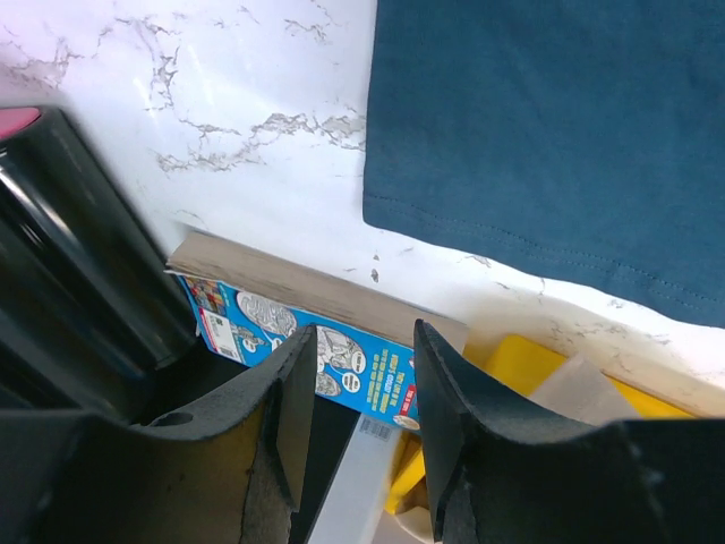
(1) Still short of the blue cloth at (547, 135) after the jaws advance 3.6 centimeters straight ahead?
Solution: Yes.
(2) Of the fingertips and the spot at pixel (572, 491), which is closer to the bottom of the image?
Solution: The spot at pixel (572, 491).
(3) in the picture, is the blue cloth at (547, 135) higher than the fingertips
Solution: Yes.
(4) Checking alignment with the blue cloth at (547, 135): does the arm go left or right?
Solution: right
